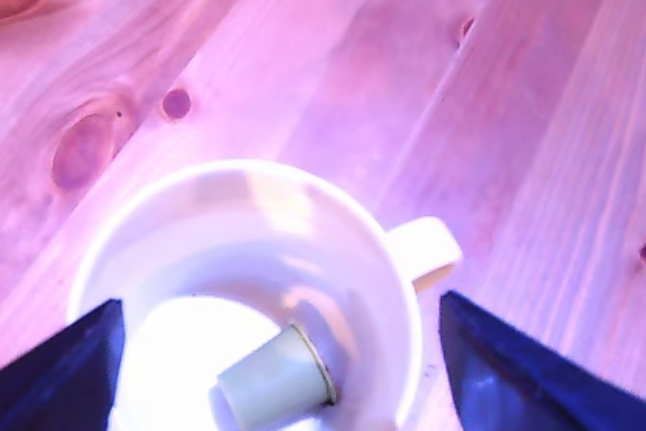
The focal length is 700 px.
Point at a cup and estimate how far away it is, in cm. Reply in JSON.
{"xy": [226, 252], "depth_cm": 21.7}
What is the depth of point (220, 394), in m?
0.226
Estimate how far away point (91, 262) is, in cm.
16.6
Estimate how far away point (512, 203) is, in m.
0.275
